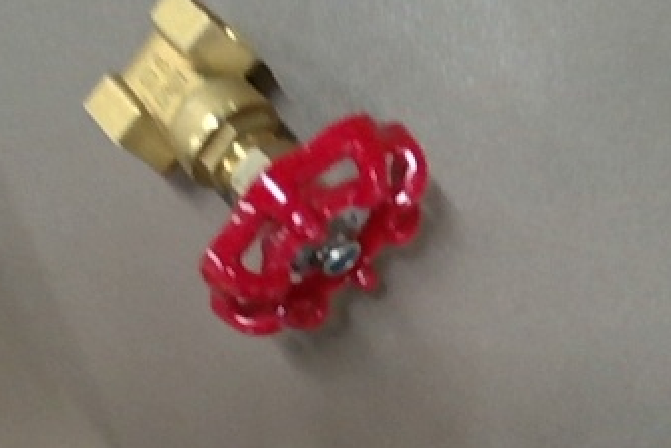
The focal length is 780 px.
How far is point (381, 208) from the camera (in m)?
0.151
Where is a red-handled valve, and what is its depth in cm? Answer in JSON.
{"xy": [305, 233], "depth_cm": 13.8}
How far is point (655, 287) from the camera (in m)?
0.162
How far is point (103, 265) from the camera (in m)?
0.198
